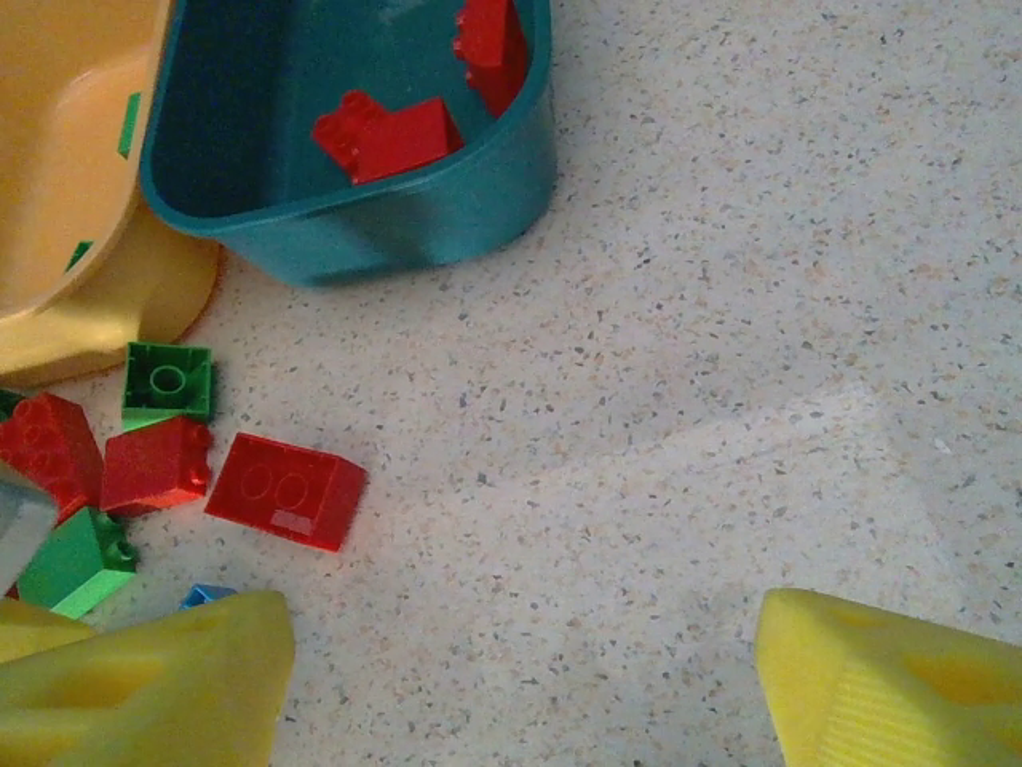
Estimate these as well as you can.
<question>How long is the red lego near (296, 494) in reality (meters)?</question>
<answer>0.052 meters</answer>
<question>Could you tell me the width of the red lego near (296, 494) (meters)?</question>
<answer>0.031 meters</answer>
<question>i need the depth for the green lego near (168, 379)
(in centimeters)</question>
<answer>26.3 centimeters</answer>
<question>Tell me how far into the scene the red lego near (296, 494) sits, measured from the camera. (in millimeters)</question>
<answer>218 millimeters</answer>
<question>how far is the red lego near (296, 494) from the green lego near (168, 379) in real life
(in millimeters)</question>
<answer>93 millimeters</answer>
